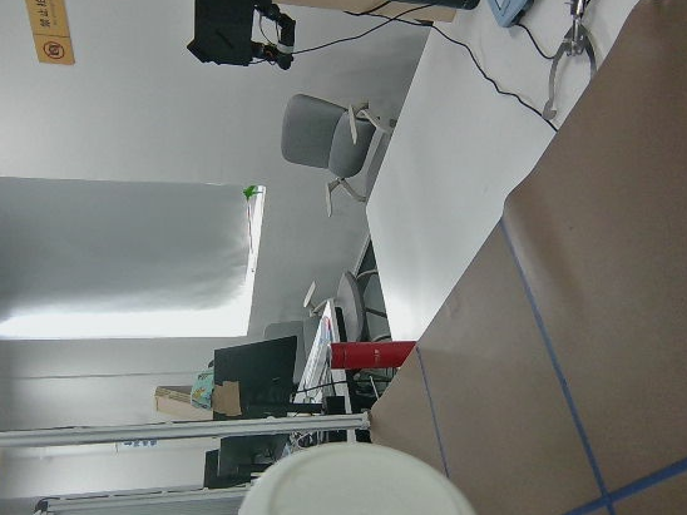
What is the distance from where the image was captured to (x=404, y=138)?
1556 millimetres

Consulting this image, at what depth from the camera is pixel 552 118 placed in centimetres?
91.4

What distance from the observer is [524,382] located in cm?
79.6

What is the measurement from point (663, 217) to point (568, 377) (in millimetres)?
235

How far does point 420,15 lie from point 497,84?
0.262 meters

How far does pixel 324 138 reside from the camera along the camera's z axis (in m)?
2.796

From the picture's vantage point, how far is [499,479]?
0.861 metres

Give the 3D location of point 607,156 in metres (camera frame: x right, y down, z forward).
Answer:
(0.289, -0.111, 0.643)

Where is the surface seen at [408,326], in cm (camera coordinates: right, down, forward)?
(16.8, 18.0, 150.9)

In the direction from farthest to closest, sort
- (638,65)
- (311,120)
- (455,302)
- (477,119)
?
1. (311,120)
2. (477,119)
3. (455,302)
4. (638,65)

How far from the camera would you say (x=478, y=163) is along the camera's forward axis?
3.766 ft

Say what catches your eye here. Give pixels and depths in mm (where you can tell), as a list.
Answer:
- grey office chair (317, 135): 2780 mm
- white wall (119, 115)

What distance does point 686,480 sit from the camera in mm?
536

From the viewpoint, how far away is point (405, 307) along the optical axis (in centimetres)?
153.2

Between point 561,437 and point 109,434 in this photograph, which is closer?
point 561,437

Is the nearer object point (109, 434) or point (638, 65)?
point (638, 65)

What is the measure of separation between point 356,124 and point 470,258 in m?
1.562

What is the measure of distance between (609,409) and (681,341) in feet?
0.422
